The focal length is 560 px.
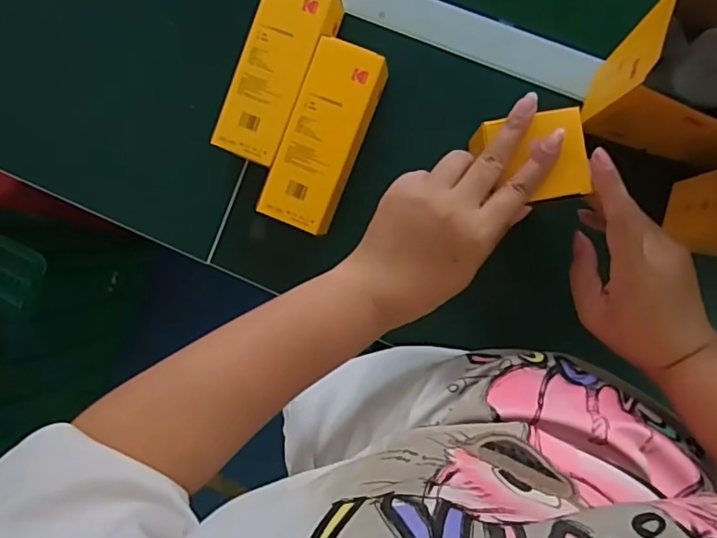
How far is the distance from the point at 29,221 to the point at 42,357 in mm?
281

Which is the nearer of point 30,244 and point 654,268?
point 654,268

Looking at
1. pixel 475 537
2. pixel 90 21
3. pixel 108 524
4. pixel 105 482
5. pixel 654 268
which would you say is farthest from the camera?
pixel 90 21

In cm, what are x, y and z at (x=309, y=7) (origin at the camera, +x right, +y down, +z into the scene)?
(-4.6, -24.1, 51.3)

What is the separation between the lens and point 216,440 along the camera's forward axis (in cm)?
36.6

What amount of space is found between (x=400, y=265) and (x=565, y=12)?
53.1cm

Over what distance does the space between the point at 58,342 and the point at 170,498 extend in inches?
41.01

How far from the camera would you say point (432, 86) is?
1.909 feet

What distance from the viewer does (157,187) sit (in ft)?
3.025

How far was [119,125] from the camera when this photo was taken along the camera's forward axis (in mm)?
867

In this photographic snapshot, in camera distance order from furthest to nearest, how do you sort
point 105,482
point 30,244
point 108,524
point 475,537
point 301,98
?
point 30,244, point 301,98, point 105,482, point 108,524, point 475,537

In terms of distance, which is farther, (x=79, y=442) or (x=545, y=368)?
(x=545, y=368)

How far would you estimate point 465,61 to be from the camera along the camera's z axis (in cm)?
56.9

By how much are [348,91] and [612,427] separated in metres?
0.349

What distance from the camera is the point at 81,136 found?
2.773ft

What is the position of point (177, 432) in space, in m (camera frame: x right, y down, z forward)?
(-0.117, 0.105, 0.357)

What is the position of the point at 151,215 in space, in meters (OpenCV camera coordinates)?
(-0.347, -0.089, 0.929)

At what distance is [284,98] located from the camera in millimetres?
523

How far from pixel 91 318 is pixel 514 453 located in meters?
1.184

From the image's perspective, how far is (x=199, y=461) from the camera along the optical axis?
361 millimetres

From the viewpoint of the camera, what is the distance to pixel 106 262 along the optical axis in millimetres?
1272

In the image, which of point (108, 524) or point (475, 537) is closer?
point (475, 537)

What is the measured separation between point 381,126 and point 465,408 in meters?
0.334
